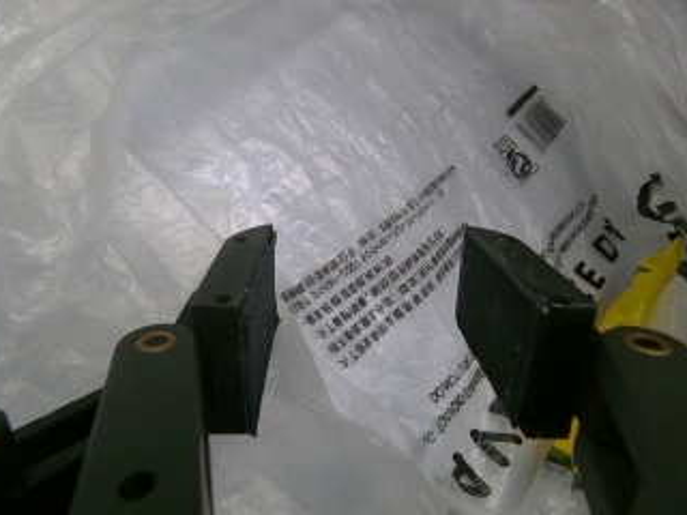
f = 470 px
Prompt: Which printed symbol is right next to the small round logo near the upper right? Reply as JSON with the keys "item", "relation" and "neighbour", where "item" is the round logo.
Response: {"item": "round logo", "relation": "next to", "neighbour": "barcode"}

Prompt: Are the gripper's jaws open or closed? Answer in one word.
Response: Open

Prompt: I'd like to know which is nearer the camera: the spot at (310, 415) or the spot at (335, 125).
Response: The spot at (310, 415), by the look of it.

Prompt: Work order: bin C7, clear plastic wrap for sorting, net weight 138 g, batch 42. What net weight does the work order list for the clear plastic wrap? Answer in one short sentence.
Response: The listed net weight is 138 g.

Prompt: Not the pixel distance, the real one: how far is the plastic bag @ (469, 215) from the spot at (335, 337) (millimeters)?
Response: approx 81 mm

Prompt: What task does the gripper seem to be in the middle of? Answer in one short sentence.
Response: It seems to be reaching down to grasp something from a pile of plastic packaging.

